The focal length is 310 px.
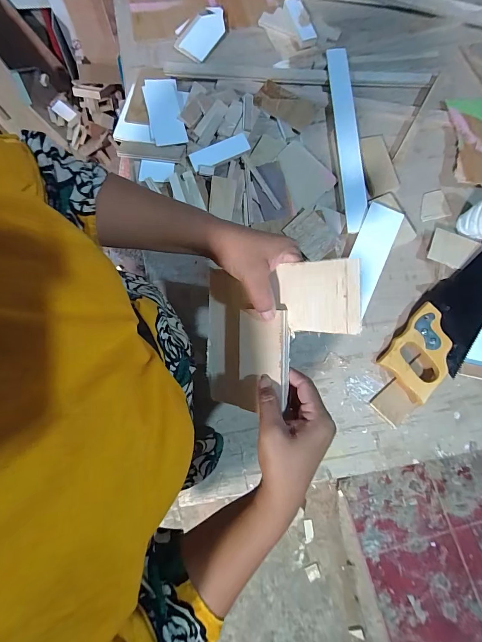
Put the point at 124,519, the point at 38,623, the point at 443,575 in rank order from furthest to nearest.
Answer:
1. the point at 443,575
2. the point at 124,519
3. the point at 38,623

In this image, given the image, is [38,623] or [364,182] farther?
[364,182]

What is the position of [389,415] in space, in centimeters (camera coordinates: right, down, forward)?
(24.6, 15.6, 53.6)

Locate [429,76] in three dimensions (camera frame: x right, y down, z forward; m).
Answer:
(0.401, -0.525, 0.657)

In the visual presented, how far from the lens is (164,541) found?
14.01 inches

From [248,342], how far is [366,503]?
37.95 inches

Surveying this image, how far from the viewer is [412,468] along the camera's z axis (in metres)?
1.062

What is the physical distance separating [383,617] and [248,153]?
1.323m

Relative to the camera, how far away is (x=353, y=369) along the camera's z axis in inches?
21.81

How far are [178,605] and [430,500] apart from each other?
3.440 ft

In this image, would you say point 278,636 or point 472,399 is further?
point 278,636

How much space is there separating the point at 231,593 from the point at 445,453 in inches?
16.27

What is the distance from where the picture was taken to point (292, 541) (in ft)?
3.686

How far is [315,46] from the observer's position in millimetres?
665

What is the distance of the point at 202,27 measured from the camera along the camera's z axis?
26.27 inches

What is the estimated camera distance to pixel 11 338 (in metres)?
0.173

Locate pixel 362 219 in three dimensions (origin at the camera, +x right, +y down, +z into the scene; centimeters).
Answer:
(22.4, -19.2, 58.1)

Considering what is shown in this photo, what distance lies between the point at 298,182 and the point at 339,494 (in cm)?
97.4

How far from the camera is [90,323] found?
23.0 centimetres

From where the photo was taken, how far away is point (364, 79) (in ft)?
2.167

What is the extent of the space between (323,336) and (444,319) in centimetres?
20.0

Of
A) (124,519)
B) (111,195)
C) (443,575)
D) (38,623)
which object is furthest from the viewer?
(443,575)

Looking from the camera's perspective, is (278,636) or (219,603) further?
(278,636)
